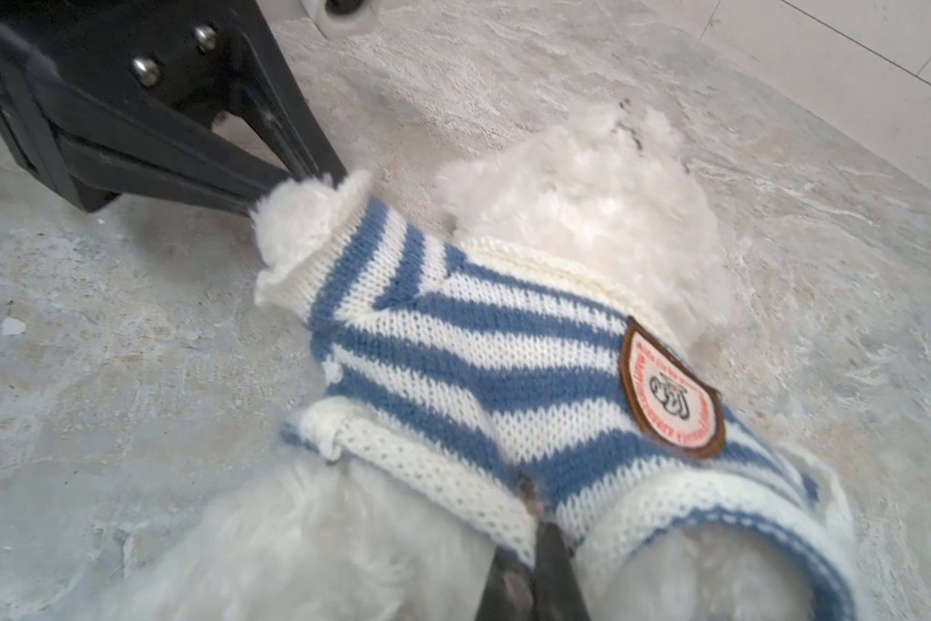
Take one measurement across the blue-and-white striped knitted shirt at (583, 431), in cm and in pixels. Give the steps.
True size ≈ 13.6 cm
Edges: (288, 275), (848, 571)
Apparent size = √((848 − 288)² + (571 − 275)²) = 633 px
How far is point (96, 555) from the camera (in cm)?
14.1
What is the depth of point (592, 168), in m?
0.173
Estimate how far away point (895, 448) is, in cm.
25.5
